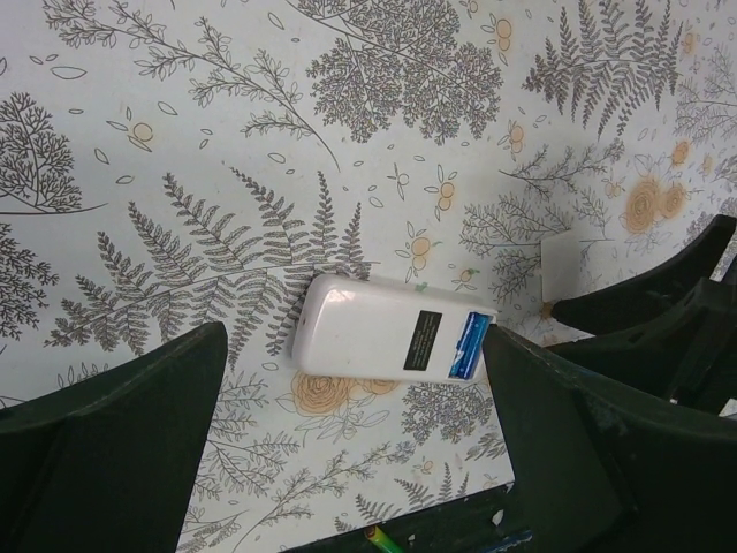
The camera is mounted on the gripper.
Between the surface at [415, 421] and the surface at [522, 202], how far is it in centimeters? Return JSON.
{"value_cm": 16.2}

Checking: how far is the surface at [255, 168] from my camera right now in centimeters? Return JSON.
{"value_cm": 21.3}

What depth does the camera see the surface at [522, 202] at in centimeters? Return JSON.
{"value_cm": 29.7}

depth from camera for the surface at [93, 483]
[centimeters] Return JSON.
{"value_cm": 7.6}

